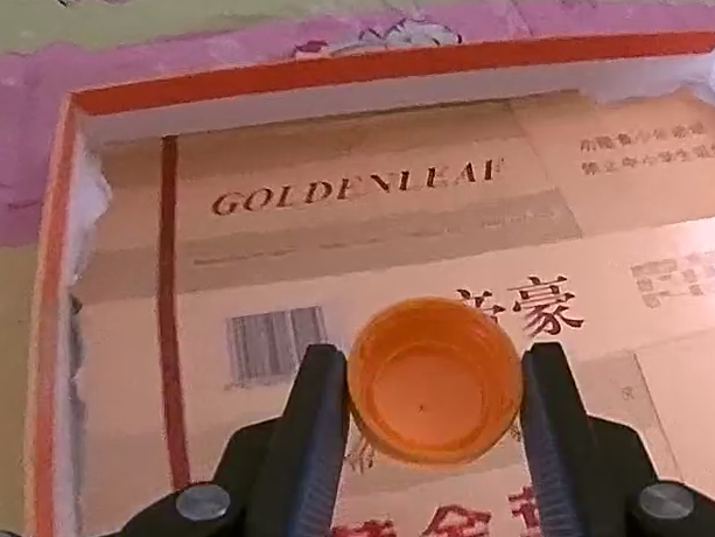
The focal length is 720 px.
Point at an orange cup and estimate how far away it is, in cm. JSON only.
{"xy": [435, 396], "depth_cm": 12.0}
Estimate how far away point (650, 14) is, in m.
0.39
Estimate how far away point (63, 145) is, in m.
0.24
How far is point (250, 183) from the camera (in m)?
0.27
